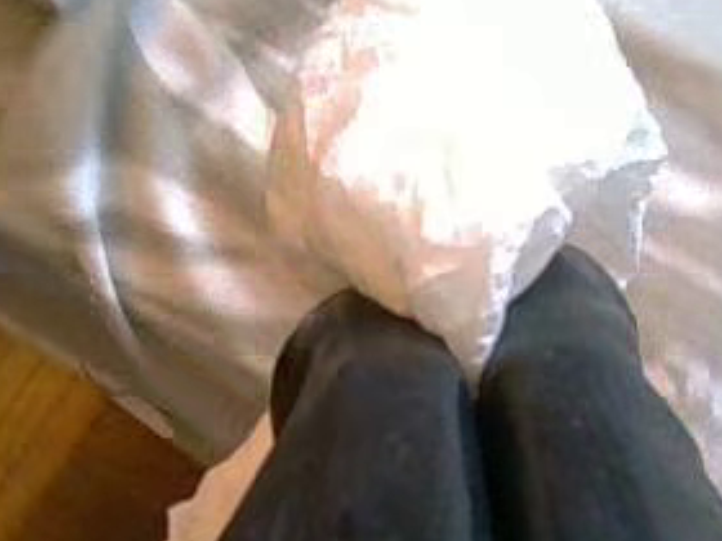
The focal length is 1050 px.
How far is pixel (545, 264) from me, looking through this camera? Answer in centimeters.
7.8
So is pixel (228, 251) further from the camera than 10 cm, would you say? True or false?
true
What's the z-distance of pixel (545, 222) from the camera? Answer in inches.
3.0
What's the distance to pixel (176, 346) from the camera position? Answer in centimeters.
29.7
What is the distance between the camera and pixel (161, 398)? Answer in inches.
12.2
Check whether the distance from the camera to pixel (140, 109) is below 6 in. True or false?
false
